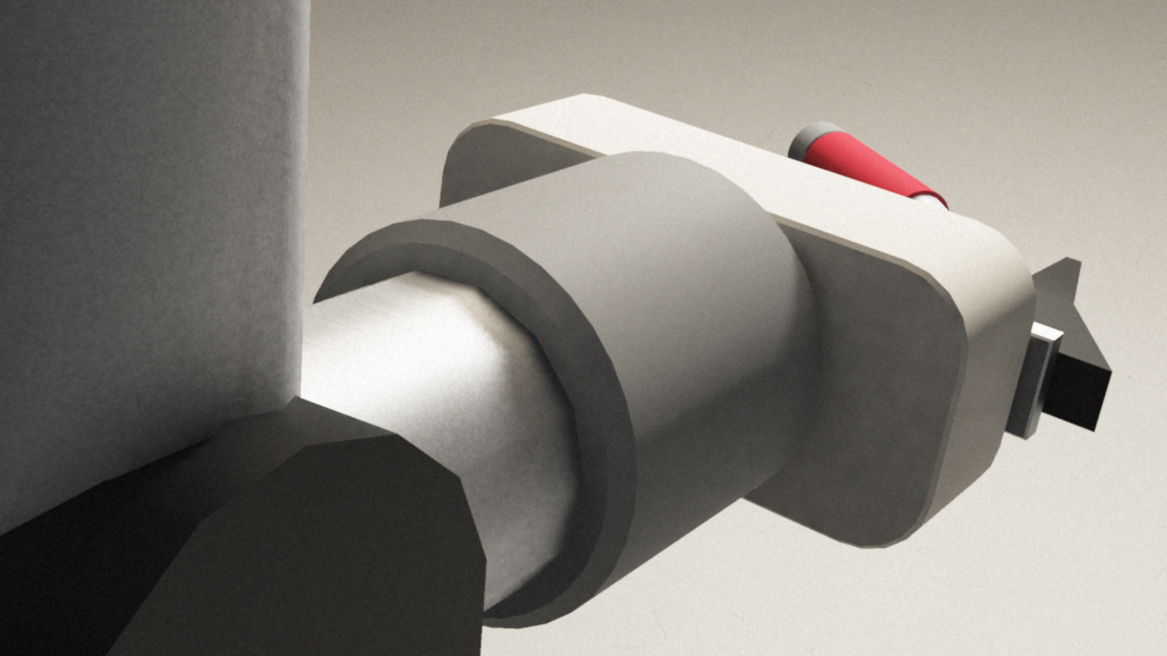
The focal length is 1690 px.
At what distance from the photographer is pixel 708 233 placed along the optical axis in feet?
0.89

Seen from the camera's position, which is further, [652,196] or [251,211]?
[652,196]

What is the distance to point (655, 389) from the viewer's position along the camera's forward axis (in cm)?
24.6

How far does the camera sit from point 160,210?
0.538 feet

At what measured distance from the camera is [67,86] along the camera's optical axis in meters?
0.16

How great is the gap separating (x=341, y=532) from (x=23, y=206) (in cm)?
4.9

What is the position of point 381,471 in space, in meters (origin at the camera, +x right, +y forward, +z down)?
(-0.022, 0.186, 0.016)

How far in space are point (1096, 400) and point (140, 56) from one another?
0.20 meters

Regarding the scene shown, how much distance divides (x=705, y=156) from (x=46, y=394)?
0.563 feet

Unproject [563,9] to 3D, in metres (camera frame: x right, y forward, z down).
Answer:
(-0.018, 1.554, -0.293)

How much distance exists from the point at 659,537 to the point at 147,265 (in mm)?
115

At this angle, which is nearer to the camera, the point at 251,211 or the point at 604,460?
the point at 251,211

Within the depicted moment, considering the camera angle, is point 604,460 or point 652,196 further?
point 652,196

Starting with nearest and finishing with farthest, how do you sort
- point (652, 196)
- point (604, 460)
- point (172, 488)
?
point (172, 488) < point (604, 460) < point (652, 196)

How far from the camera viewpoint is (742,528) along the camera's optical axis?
868mm

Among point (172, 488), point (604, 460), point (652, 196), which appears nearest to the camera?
point (172, 488)

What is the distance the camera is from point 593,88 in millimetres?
1386

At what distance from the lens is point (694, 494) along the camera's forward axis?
262mm

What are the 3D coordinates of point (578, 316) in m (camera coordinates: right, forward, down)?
(-0.001, 0.241, -0.002)

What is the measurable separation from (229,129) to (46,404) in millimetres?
32

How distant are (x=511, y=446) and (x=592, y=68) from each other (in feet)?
3.99

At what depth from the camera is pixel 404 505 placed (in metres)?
0.19

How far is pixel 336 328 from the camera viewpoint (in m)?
0.23
